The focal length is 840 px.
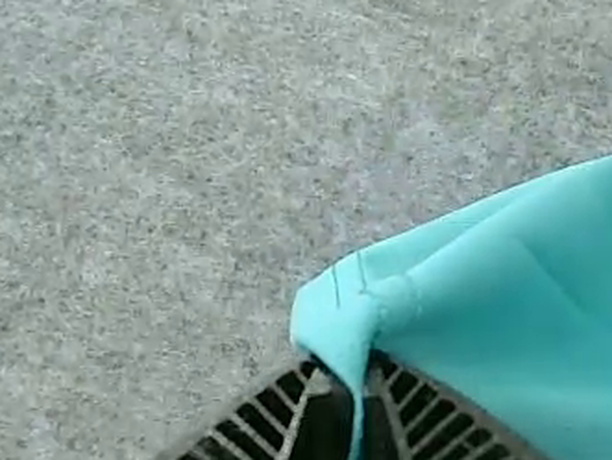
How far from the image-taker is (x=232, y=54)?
0.871 ft

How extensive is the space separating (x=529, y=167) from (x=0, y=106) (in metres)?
0.161

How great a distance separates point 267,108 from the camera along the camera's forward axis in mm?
257

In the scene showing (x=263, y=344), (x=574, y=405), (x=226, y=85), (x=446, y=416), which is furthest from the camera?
(x=226, y=85)

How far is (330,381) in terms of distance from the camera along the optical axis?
12.5cm

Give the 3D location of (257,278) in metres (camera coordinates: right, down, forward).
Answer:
(-0.013, 0.013, 0.238)

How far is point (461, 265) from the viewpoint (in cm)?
16.4

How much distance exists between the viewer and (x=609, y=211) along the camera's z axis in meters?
0.174

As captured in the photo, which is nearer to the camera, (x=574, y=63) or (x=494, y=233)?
(x=494, y=233)

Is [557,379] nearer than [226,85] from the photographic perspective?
Yes

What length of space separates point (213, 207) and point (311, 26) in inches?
2.62

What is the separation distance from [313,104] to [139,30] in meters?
0.062

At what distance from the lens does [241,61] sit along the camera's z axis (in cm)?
26.4

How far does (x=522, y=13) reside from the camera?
0.844 feet

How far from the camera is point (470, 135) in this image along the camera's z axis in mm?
245

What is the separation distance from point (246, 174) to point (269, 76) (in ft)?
0.109

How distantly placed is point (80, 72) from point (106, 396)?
10.2cm

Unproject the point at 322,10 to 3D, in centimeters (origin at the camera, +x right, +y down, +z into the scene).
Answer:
(0.5, -7.0, 26.7)

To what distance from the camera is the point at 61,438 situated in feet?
0.754

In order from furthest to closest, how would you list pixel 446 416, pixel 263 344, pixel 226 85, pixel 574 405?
1. pixel 226 85
2. pixel 263 344
3. pixel 574 405
4. pixel 446 416

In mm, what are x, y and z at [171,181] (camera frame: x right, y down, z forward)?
(-39, -14, 252)

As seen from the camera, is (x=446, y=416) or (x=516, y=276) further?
(x=516, y=276)

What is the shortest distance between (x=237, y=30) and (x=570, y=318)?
0.147m
